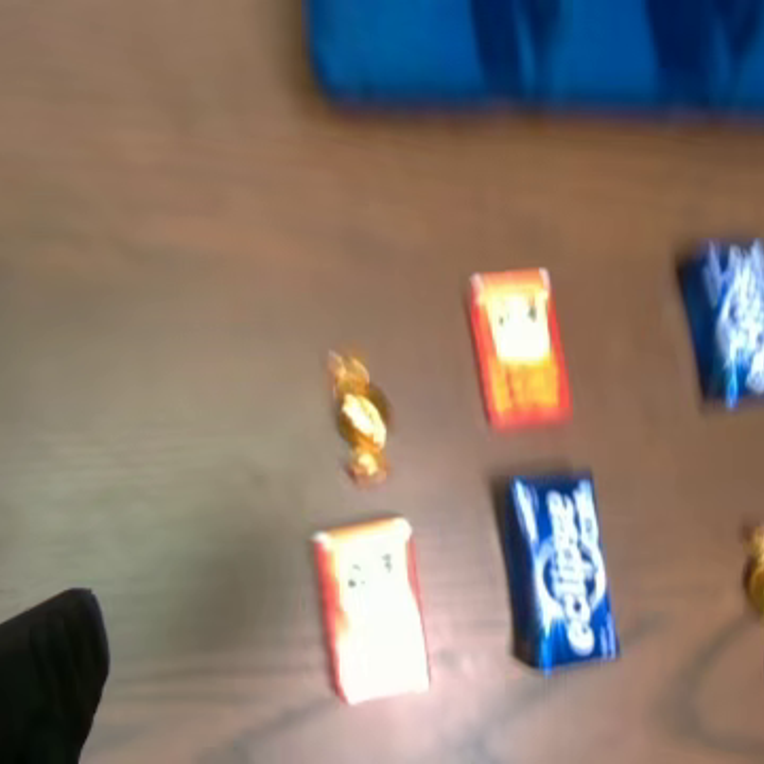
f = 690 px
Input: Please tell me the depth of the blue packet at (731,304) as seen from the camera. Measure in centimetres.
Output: Roughly 35.2 centimetres from the viewpoint.
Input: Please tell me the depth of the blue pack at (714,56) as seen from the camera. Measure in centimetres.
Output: Roughly 35.3 centimetres from the viewpoint.
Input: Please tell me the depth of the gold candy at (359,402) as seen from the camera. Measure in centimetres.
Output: Roughly 30.5 centimetres from the viewpoint.
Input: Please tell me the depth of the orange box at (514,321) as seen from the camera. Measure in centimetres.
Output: Roughly 33.0 centimetres from the viewpoint.
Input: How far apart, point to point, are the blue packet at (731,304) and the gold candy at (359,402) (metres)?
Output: Roughly 0.198 metres.
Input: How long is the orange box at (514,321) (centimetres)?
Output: 7.5 centimetres end to end.
